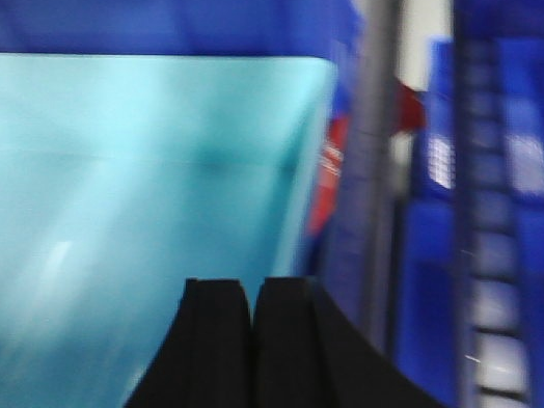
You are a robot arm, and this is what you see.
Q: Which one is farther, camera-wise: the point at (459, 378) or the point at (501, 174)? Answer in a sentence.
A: The point at (501, 174) is deeper.
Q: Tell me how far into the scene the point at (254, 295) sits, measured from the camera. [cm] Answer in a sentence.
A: It's about 37.7 cm away.
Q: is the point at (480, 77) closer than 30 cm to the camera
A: no
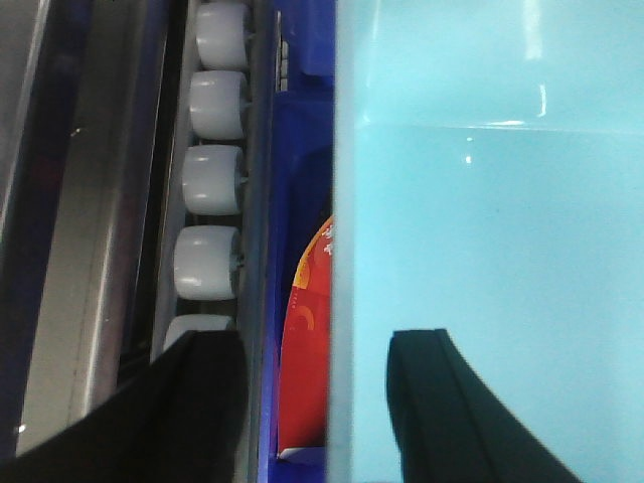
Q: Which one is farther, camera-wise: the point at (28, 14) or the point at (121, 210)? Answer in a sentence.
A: The point at (121, 210) is deeper.
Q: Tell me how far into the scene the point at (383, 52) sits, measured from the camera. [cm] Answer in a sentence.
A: It's about 20.5 cm away.
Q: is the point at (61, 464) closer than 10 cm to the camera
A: yes
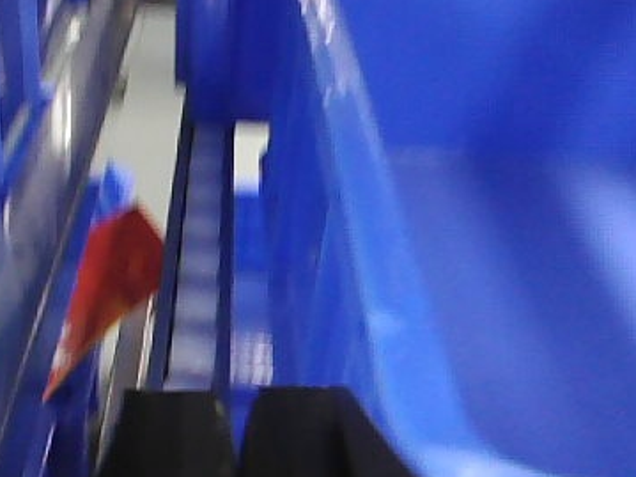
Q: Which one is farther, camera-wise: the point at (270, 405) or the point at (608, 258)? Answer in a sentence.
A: The point at (608, 258) is deeper.
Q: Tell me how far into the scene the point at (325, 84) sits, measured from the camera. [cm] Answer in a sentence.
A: It's about 31.5 cm away.
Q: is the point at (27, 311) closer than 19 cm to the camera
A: no
